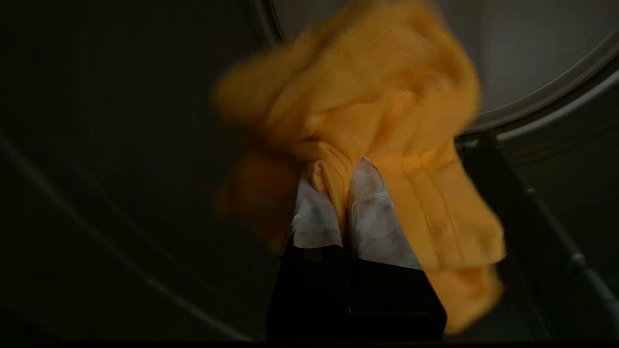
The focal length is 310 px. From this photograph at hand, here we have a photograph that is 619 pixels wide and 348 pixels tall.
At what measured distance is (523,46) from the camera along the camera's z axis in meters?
0.541

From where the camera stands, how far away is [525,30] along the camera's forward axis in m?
0.528

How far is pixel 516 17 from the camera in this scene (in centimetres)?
52.1

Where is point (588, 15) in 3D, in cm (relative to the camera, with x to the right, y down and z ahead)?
(44.7, -24.7, 50.1)

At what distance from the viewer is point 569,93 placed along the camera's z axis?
56.0 cm

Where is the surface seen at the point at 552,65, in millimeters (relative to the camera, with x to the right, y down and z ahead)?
(426, -183, 546)

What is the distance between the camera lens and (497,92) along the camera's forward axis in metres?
0.581

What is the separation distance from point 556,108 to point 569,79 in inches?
2.02

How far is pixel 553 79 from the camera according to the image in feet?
1.821

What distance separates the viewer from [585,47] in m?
0.525

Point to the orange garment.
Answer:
(367, 121)

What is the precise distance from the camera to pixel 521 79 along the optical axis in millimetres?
565
